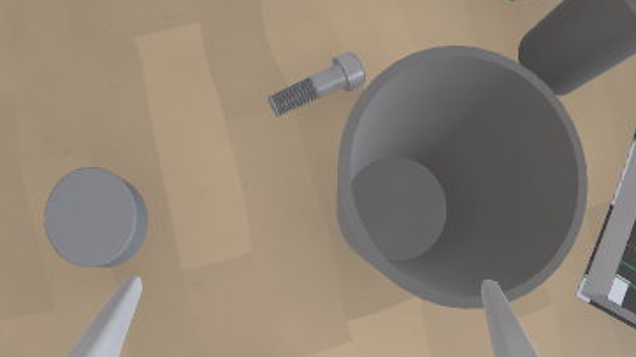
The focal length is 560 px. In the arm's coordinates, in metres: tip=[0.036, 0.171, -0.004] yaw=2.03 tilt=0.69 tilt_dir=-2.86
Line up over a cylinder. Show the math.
Cylinder: at (95, 218)
Where the gripper would land if lowered straight down: (292, 278)
Offset right in the picture ≈ -0.075 m
Offset up in the picture ≈ 0.020 m
Picture right, in the arm's axes = (cos(yaw), sin(yaw)) = (cos(2.03), sin(2.03)) = (-0.443, 0.896)
Picture up, in the arm's axes = (-sin(yaw), cos(yaw)) = (-0.896, -0.443)
Move = offset right × picture right + offset up × picture up = -0.075 × (-0.443, 0.896) + 0.020 × (-0.896, -0.443) = (0.015, -0.076) m
Target = tip + move = (0.036, 0.171) + (0.015, -0.076) = (0.051, 0.095) m
Distance to move = √(0.015² + (-0.076)²) = 0.077 m
Lined up already (within 0.02 m)? 0.077 ≥ 0.02, so no
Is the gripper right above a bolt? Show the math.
Bolt: at (320, 83)
Where the gripper would land if lowered straight down: (292, 278)
Offset right in the picture ≈ 0.010 m
Offset up in the picture ≈ 0.077 m
Picture right, in the arm's axes = (cos(yaw), sin(yaw)) = (cos(2.03), sin(2.03)) = (-0.443, 0.896)
Picture up, in the arm's axes = (-sin(yaw), cos(yaw)) = (-0.896, -0.443)
Move = offset right × picture right + offset up × picture up = 0.010 × (-0.443, 0.896) + 0.077 × (-0.896, -0.443) = (-0.073, -0.025) m
Target = tip + move = (0.036, 0.171) + (-0.073, -0.025) = (-0.037, 0.146) m
Distance to move = √((-0.073)² + (-0.025)²) = 0.077 m
Lined up (within 0.02 m)? 0.077 ≥ 0.02, so no
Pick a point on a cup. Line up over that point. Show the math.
Cup: at (461, 176)
Where the gripper would land if lowered straight down: (292, 278)
Offset right in the picture ≈ 0.063 m
Offset up in the picture ≈ 0.039 m
Picture right, in the arm's axes = (cos(yaw), sin(yaw)) = (cos(2.03), sin(2.03)) = (-0.443, 0.896)
Picture up, in the arm's axes = (-sin(yaw), cos(yaw)) = (-0.896, -0.443)
Move = offset right × picture right + offset up × picture up = 0.063 × (-0.443, 0.896) + 0.039 × (-0.896, -0.443) = (-0.063, 0.039) m
Target = tip + move = (0.036, 0.171) + (-0.063, 0.039) = (-0.027, 0.210) m
Distance to move = √((-0.063)² + 0.039²) = 0.074 m
Lined up already (within 0.02 m)? 0.074 ≥ 0.02, so no
